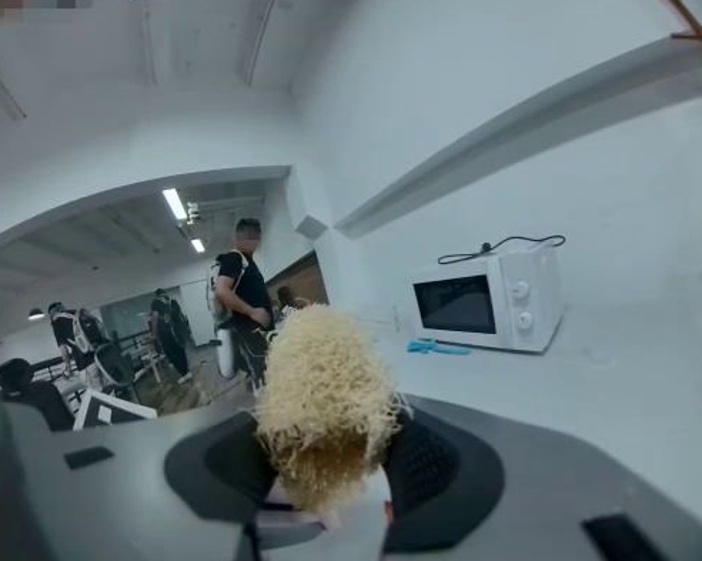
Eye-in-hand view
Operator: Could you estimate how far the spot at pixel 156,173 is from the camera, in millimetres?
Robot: Roughly 1093mm
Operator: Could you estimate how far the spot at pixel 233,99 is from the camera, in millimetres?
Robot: Roughly 1405mm
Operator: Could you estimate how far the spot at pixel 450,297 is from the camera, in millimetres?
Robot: Roughly 612mm
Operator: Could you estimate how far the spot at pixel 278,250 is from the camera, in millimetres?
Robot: Roughly 3217mm
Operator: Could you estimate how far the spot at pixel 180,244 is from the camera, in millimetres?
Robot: Roughly 4141mm
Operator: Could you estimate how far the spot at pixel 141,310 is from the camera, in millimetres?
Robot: Roughly 3489mm
